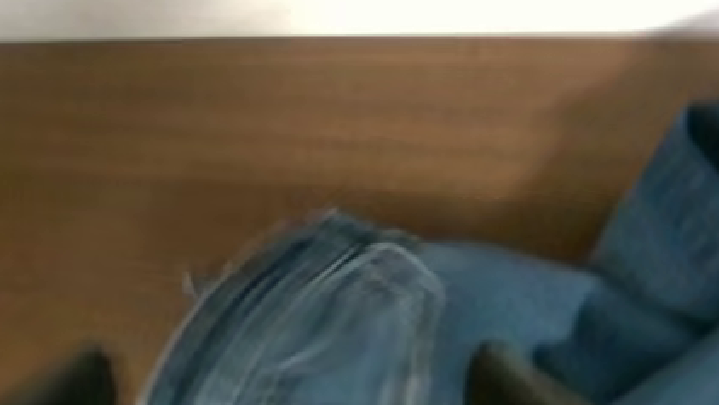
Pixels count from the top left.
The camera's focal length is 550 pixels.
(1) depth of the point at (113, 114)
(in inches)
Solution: Estimated at 19.6 inches.
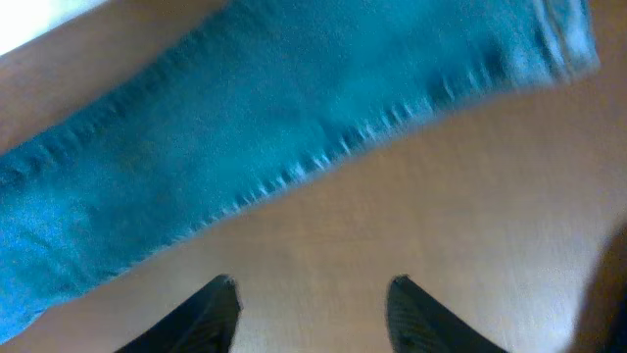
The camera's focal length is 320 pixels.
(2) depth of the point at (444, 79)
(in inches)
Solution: Estimated at 8.2 inches.
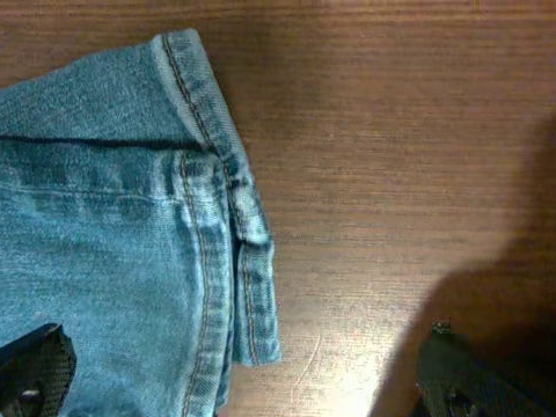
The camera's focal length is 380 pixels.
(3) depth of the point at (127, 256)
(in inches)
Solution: Estimated at 6.0 inches.
